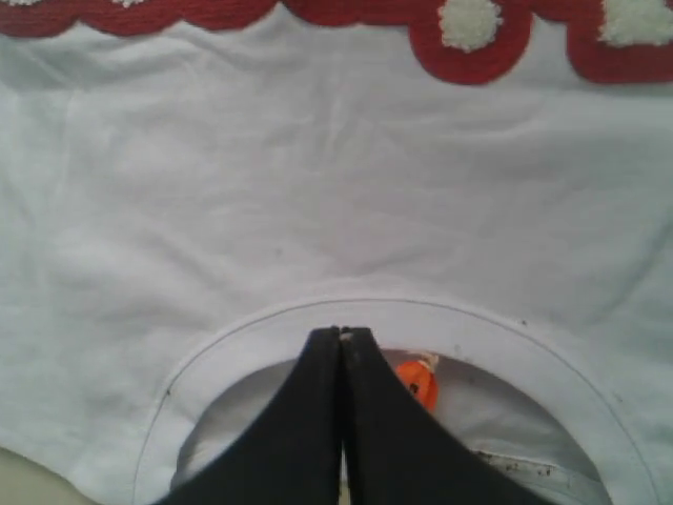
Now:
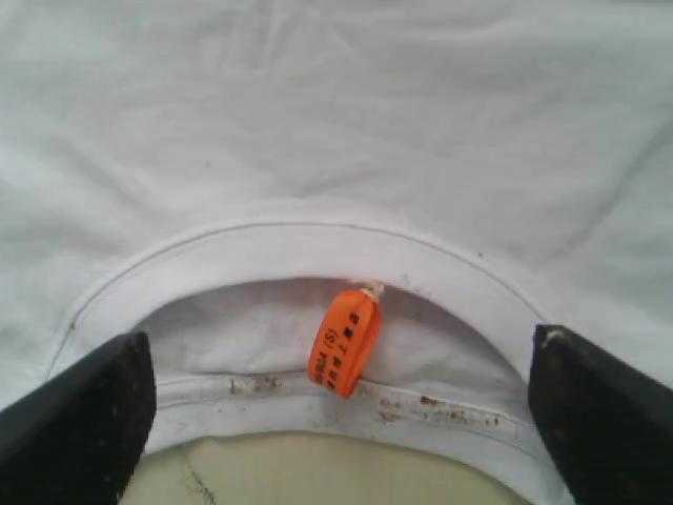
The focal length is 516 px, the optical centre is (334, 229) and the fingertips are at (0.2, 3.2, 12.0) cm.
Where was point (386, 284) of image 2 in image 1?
[440, 355]
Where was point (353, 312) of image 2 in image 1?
[413, 383]
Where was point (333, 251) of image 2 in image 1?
[391, 326]
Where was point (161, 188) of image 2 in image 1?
[239, 273]
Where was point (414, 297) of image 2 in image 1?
[466, 365]
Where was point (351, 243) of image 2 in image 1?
[407, 318]
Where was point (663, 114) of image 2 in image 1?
out of view
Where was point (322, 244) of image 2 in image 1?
[381, 319]
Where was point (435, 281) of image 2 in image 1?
[484, 350]
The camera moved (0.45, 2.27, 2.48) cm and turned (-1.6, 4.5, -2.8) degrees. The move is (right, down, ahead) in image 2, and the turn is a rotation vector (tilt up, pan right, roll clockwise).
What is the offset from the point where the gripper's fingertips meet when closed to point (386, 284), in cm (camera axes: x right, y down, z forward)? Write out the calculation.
Same point in image 1: (440, 355)
Lens distortion: small
Without the rotation = (440, 355) rotated by (1.6, -4.5, 2.8) degrees = (392, 342)
Disparity in y = 342 − 284 = 58 px
Pixels from centre = 342 − 229 = 113 px
Depth = (focal length × move down − pixels from centre × move ahead) ÷ disparity = (516 × 2.27 − 113 × 2.48) ÷ 58 = (1171.32 − 280.24) ÷ 58 = 891.08 ÷ 58 = 15.4 cm
Right of the camera = (x − centre x) × depth ÷ focal length = (386 − 334) × 15.4 ÷ 516 = 1.6 cm
Down from the camera = (y − centre y) × depth ÷ focal length = (284 − 229) × 15.4 ÷ 516 = 1.6 cm
From the fingertips = (right, down, depth) − fingertips = (1.6, 1.6, 15.4) − (0.2, 3.2, 12.0) = (1.4, -1.6, 3.4) cm
Is that point where the fingertips would close? no
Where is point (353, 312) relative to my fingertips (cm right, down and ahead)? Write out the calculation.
Same point in image 1: (413, 383)
Lens distortion: small
Without the rotation = (413, 383) rotated by (1.6, -4.5, 2.8) degrees = (364, 369)
Disparity in y = 369 − 312 = 57 px
Pixels from centre = 369 − 229 = 140 px
Depth = (focal length × move down − pixels from centre × move ahead) ÷ disparity = (516 × 2.27 − 140 × 2.48) ÷ 57 = (1171.32 − 347.2) ÷ 57 = 824.12 ÷ 57 = 14.5 cm
Right of the camera = (x − centre x) × depth ÷ focal length = (353 − 334) × 14.5 ÷ 516 = 0.5 cm
Down from the camera = (y − centre y) × depth ÷ focal length = (312 − 229) × 14.5 ÷ 516 = 2.3 cm
From the fingertips = (right, down, depth) − fingertips = (0.5, 2.3, 14.5) − (0.2, 3.2, 12.0) = (0.3, -0.9, 2.5) cm
Is that point where the fingertips would close? no
